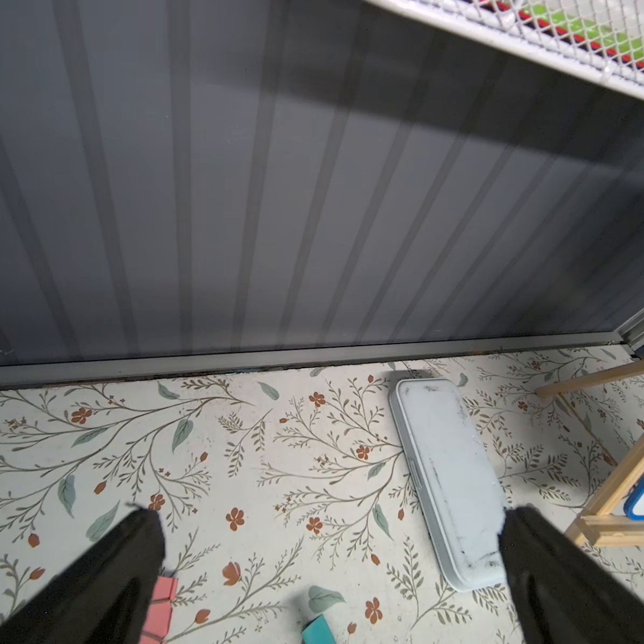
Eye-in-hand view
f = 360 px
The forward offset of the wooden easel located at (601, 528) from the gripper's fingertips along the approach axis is 14.8 centimetres.
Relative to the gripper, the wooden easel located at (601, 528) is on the right.
